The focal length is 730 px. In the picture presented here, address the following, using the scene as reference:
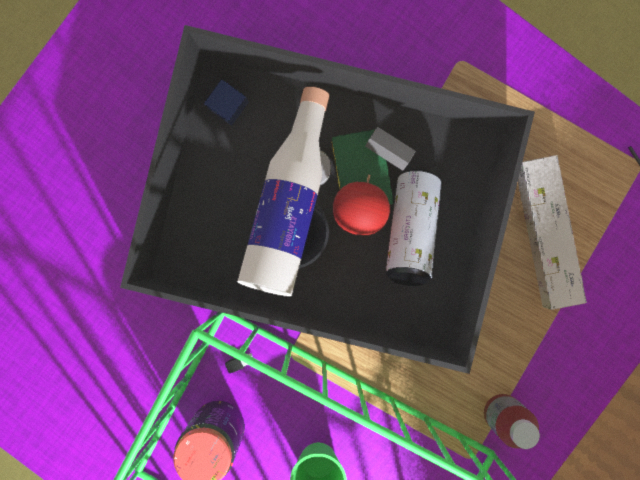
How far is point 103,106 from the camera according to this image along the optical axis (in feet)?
3.03

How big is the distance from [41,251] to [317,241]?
1.165 ft

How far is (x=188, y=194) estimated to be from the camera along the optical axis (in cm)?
92.1

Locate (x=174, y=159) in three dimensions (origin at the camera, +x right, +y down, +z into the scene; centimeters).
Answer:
(-17.8, -9.9, 88.9)

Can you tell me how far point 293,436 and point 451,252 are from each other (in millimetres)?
310

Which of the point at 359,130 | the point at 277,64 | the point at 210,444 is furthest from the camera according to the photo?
the point at 359,130

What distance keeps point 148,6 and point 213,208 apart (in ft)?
0.89

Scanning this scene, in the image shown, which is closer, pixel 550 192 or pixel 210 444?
pixel 210 444

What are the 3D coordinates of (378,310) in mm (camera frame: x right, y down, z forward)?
(74, 90, 922)

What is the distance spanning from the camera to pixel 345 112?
92.0 centimetres

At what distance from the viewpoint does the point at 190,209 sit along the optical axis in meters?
0.92

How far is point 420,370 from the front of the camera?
3.037ft

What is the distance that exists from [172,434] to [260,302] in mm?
204

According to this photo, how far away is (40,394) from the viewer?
0.93 metres

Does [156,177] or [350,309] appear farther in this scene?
[350,309]

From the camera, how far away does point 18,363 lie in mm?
927

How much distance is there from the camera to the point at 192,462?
790 mm
